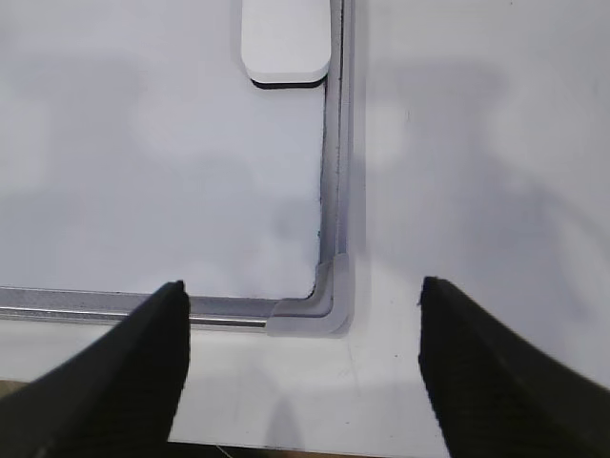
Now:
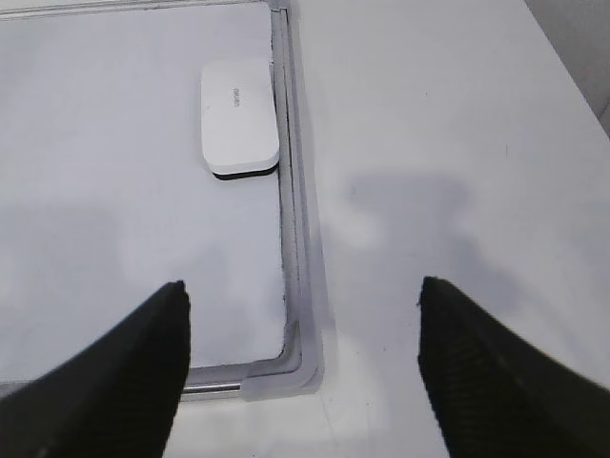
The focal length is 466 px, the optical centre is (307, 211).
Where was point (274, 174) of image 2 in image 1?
[321, 87]
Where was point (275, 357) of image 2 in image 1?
[304, 297]
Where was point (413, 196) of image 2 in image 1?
[477, 129]
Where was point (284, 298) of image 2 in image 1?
[319, 234]
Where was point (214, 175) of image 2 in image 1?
[253, 82]
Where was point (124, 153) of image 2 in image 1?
[153, 44]
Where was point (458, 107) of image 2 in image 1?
[548, 21]
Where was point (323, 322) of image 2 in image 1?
[358, 263]
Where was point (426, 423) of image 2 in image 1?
hidden
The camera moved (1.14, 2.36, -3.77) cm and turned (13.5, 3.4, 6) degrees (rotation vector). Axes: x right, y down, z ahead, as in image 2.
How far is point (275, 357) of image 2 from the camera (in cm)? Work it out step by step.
Same point in image 1: (304, 297)
Lens distortion: small
With the camera's turn undone = (304, 297) rotated by (-13.5, -3.4, -6) degrees = (291, 419)
Disparity in y = 419 − 357 = 62 px
Pixels from centre = 419 − 211 = 208 px
Depth = (focal length × move down − pixels from centre × move ahead) / disparity = (466 × 2.36 − 208 × (-3.77)) / 62 = (1099.76 − (-784.16)) / 62 = 1883.92 / 62 = 30.4 cm
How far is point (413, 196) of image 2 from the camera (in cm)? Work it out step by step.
Same point in image 1: (477, 129)
Lens distortion: small
With the camera's turn undone = (477, 129) rotated by (-13.5, -3.4, -6) degrees = (440, 225)
Disparity in y = 225 − 196 = 29 px
Pixels from centre = 225 − 211 = 14 px
Depth = (focal length × move down − pixels from centre × move ahead) / disparity = (466 × 2.36 − 14 × (-3.77)) / 29 = (1099.76 − (-52.78)) / 29 = 1152.54 / 29 = 39.7 cm
